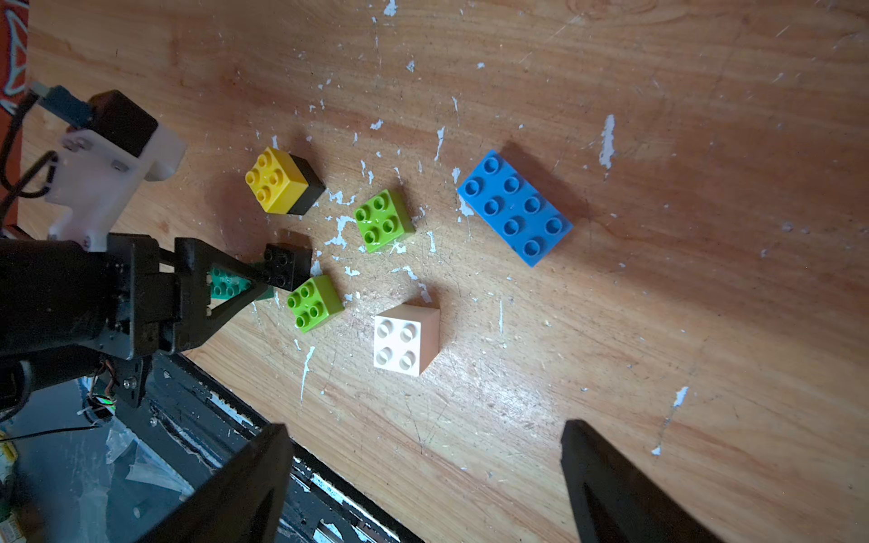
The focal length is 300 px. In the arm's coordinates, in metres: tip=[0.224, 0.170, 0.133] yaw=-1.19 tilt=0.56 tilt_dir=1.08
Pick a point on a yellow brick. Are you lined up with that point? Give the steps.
Yellow brick: at (276, 179)
Where the gripper would land: (493, 337)
Error right in the image ≈ -0.147 m
Error up in the image ≈ 0.101 m
Image right, in the arm's axes = (cos(yaw), sin(yaw)) = (cos(-1.19), sin(-1.19)) = (0.372, -0.928)
Image up, in the arm's axes = (-sin(yaw), cos(yaw)) = (0.928, 0.372)
Move = error right × image right + error up × image up = -0.147 × (0.372, -0.928) + 0.101 × (0.928, 0.372) = (0.039, 0.174) m
Target = tip + move = (0.224, 0.170) + (0.039, 0.174) = (0.263, 0.344) m
Length of the move = √(0.039² + 0.174²) = 0.178 m
Lined up (within 0.02 m)? 0.178 ≥ 0.02, so no
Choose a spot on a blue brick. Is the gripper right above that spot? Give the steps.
Blue brick: at (499, 195)
Where the gripper would land: (493, 337)
Error right in the image ≈ 0.006 m
Error up in the image ≈ 0.086 m
Image right, in the arm's axes = (cos(yaw), sin(yaw)) = (cos(-1.19), sin(-1.19)) = (0.372, -0.928)
Image up, in the arm's axes = (-sin(yaw), cos(yaw)) = (0.928, 0.372)
Move = error right × image right + error up × image up = 0.006 × (0.372, -0.928) + 0.086 × (0.928, 0.372) = (0.082, 0.026) m
Target = tip + move = (0.224, 0.170) + (0.082, 0.026) = (0.306, 0.196) m
Length of the move = √(0.082² + 0.026²) = 0.086 m
Lined up (within 0.02 m)? 0.086 ≥ 0.02, so no
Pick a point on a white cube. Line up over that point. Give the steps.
White cube: at (405, 325)
Where the gripper would land: (493, 337)
Error right in the image ≈ -0.047 m
Error up in the image ≈ 0.011 m
Image right, in the arm's axes = (cos(yaw), sin(yaw)) = (cos(-1.19), sin(-1.19)) = (0.372, -0.928)
Image up, in the arm's axes = (-sin(yaw), cos(yaw)) = (0.928, 0.372)
Move = error right × image right + error up × image up = -0.047 × (0.372, -0.928) + 0.011 × (0.928, 0.372) = (-0.007, 0.048) m
Target = tip + move = (0.224, 0.170) + (-0.007, 0.048) = (0.217, 0.218) m
Length of the move = √((-0.007)² + 0.048²) = 0.049 m
Lined up before moving (within 0.02 m)? 0.049 ≥ 0.02, so no
